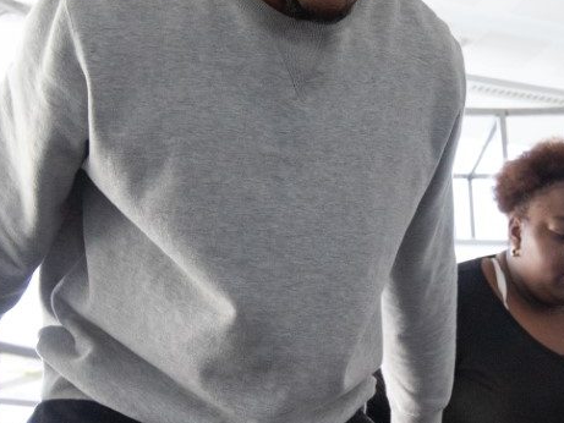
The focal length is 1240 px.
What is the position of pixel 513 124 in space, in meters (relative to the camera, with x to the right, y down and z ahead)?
(1.63, -0.62, 8.68)

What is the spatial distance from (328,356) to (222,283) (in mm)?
120

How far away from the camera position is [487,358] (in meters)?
2.28

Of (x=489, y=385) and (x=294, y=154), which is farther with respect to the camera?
(x=489, y=385)

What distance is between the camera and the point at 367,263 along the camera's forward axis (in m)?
1.12

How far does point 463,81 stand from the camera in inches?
49.6

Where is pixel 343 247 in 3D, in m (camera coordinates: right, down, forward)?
(0.05, 0.03, 1.10)

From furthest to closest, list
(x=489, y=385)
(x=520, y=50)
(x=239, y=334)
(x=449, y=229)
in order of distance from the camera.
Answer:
(x=520, y=50) → (x=489, y=385) → (x=449, y=229) → (x=239, y=334)

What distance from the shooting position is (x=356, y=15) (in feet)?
3.97

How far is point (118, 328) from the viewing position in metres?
1.12

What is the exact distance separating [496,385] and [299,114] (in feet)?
4.14

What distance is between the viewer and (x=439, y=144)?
1.25m

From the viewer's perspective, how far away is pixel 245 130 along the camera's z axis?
1092 millimetres

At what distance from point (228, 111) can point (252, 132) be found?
28 mm

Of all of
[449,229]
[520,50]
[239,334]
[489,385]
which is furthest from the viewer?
[520,50]

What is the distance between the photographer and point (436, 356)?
143cm

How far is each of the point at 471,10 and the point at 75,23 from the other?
6564mm

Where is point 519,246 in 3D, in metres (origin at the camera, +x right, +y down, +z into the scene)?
(0.48, 0.07, 2.48)

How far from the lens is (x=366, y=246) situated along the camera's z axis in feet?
3.67

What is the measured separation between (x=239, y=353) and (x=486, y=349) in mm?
1301

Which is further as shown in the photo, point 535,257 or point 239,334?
point 535,257

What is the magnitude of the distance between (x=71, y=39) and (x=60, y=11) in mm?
31

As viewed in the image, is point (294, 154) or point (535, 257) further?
point (535, 257)
